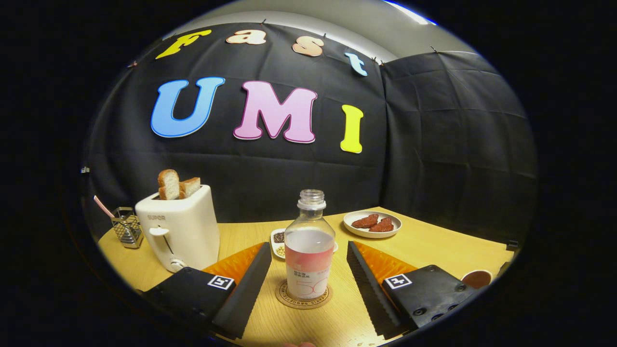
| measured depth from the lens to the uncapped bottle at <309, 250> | 14.4 cm |
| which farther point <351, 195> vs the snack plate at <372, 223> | Point <351, 195> |
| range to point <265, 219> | 58.3 cm |
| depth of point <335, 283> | 21.4 cm |
